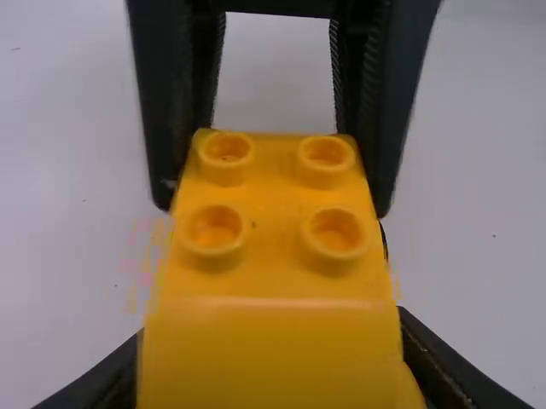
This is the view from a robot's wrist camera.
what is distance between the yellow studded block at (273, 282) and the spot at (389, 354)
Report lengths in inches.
0.7 inches
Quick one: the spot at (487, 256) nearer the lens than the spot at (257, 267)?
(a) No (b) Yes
(a)
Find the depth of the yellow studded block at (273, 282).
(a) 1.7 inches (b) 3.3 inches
(a)
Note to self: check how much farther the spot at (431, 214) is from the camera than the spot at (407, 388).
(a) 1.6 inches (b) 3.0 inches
(b)
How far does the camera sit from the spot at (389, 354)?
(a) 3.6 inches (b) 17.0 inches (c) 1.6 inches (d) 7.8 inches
(c)
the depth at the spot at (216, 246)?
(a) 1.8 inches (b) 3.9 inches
(a)
